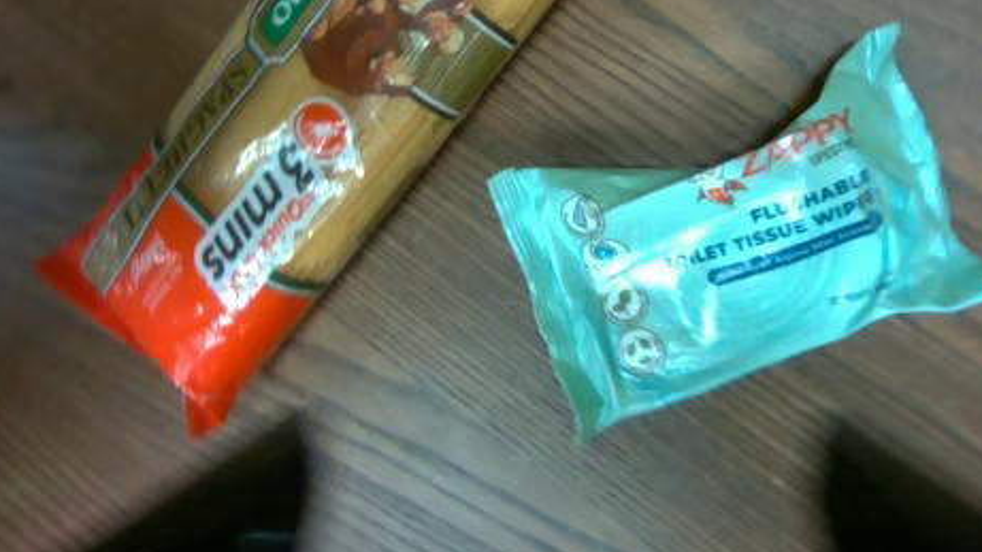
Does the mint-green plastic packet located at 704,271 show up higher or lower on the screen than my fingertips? Higher.
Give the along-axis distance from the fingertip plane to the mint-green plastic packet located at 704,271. Approximately 0.095 m.
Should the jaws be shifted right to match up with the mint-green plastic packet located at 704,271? Yes.
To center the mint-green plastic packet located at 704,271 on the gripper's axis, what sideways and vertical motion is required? 0.039 m right; 0.029 m down.
